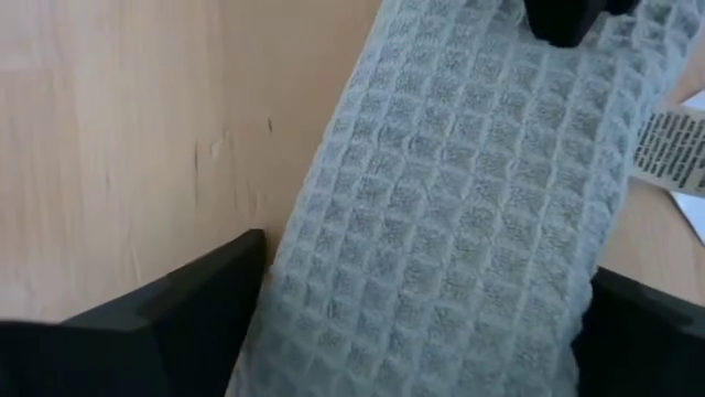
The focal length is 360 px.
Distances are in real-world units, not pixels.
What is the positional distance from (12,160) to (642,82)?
171 mm

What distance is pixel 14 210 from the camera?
4.08 inches

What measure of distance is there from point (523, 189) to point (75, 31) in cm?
13.3

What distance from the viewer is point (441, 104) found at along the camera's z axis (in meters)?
0.092

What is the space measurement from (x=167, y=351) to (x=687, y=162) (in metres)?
0.148

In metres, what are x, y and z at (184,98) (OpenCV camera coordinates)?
(-0.050, -0.030, 0.106)

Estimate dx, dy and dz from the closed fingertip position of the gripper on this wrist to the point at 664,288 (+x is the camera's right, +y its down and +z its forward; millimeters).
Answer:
(87, 9, 1)

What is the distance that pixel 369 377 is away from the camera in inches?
3.36

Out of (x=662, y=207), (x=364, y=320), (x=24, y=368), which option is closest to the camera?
(x=24, y=368)

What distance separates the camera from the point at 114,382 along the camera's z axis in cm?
5.3

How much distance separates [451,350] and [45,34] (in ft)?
0.467

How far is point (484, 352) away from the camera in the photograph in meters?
0.081

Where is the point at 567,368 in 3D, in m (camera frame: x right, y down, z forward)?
(0.047, 0.037, 0.078)

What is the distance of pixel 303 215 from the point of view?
0.097 m

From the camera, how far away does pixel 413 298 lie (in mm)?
86

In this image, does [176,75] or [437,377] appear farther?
[176,75]

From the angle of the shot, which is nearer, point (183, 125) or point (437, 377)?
point (437, 377)

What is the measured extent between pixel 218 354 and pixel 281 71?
0.079m

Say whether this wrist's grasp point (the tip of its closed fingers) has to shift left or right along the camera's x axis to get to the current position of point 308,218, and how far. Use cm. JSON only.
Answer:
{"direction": "left", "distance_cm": 2.2}

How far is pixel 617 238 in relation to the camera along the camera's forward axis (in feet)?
0.361

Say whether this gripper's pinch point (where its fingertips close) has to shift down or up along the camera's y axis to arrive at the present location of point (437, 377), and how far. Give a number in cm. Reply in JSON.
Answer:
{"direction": "down", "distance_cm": 2.3}

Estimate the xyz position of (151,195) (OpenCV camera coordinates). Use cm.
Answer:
(-6.0, -0.1, 10.5)

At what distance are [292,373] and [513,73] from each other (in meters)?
0.095

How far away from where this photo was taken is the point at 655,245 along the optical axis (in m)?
0.110

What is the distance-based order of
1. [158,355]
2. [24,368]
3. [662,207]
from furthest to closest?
[662,207] → [158,355] → [24,368]

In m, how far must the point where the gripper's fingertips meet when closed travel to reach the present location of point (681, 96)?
0.105
